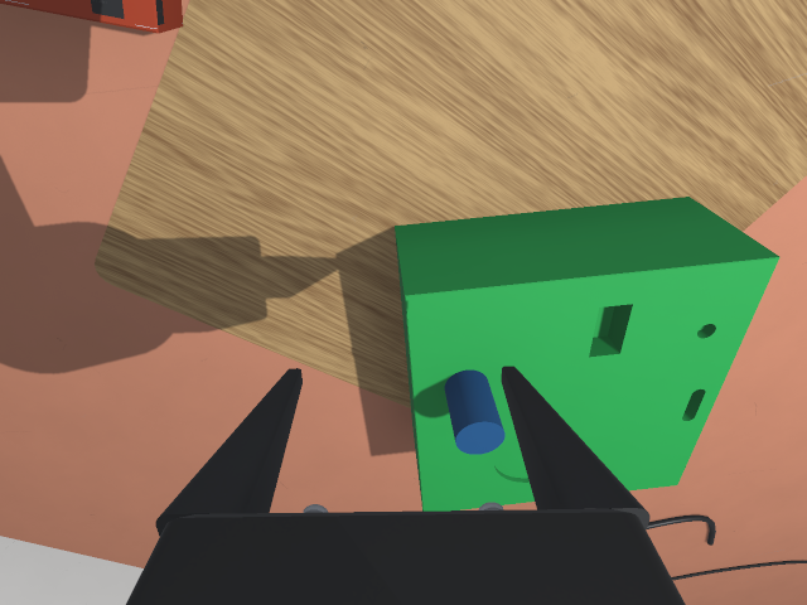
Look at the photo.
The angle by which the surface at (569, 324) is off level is 0 degrees.
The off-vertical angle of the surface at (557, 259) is 0 degrees.
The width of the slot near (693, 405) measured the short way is 0.8 cm.
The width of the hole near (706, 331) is 1.0 cm.
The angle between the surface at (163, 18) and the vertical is 1 degree.
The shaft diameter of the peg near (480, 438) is 2.4 cm.
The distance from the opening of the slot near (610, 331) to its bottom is 1.5 cm.
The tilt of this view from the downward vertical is 35 degrees.
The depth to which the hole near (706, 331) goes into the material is 0.6 cm.
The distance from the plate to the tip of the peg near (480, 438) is 3.5 cm.
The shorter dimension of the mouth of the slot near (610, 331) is 1.7 cm.
